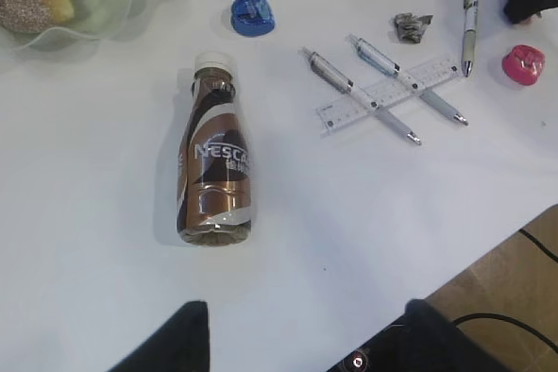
Looking at this wrist-camera photo, should the end effector go up or down to be pointed right at the blue pencil sharpener? up
Figure out the distance from the fingertips to the coffee bottle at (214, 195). Measure in m. No need to be exact. 0.24 meters
Find the left/right offset of the blue pencil sharpener relative to the tips of the gripper. Measure in m. No need to be exact. left 0.05 meters
What's the approach distance from the fingertips to the blue pencil sharpener, in m? No need to be exact. 0.38 meters
